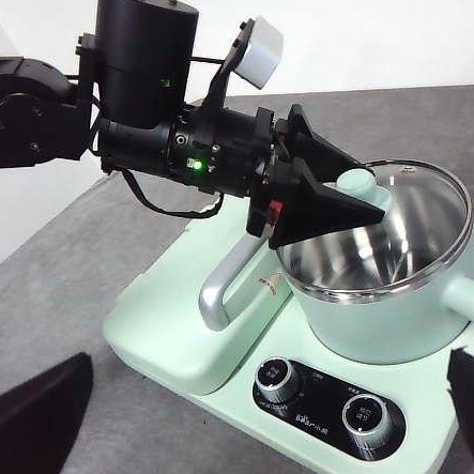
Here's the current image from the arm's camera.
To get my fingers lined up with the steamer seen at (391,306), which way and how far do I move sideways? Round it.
right 3in
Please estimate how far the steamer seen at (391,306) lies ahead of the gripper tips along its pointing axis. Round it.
8in
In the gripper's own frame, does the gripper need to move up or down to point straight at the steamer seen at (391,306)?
down
